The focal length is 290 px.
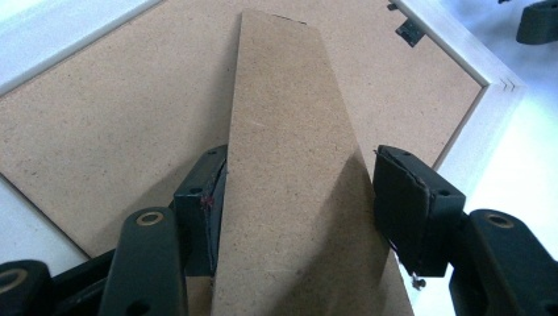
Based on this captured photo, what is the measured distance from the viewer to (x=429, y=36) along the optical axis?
0.590 feet

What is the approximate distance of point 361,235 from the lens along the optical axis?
0.083 meters

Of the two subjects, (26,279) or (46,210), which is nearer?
(26,279)

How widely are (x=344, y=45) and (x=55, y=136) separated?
0.150m

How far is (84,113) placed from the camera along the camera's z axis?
0.122 metres

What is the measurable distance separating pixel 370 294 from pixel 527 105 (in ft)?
0.697

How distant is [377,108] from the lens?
0.154 metres

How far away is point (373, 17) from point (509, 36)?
5.19 inches

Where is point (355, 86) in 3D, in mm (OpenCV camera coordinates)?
(43, -39, 156)

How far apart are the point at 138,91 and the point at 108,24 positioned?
37 millimetres

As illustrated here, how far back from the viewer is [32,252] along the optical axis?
99mm

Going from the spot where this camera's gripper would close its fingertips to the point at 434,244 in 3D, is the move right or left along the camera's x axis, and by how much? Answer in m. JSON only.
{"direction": "right", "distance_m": 0.029}

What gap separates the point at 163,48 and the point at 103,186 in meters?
0.072

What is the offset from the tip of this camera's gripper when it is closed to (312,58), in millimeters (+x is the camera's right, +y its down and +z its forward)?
(6, -55, 27)

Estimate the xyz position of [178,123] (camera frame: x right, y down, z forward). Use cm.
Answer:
(-4.6, -1.6, 13.0)

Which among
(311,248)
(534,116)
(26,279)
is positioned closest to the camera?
(26,279)

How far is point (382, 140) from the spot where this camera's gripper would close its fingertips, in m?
0.058

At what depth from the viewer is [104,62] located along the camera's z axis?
0.131 m

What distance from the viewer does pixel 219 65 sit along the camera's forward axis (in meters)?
0.140

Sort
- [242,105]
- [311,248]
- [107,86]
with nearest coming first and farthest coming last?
[311,248], [242,105], [107,86]

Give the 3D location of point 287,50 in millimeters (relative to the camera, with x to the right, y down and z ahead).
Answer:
(5, -52, 137)

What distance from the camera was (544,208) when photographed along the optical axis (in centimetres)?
17.5

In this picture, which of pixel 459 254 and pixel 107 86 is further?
pixel 107 86

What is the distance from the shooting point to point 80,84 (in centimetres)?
12.5

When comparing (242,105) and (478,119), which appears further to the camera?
(478,119)

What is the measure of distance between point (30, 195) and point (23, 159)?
15 millimetres

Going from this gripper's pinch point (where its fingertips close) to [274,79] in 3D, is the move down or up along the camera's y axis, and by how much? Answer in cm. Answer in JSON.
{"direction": "up", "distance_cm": 3.9}
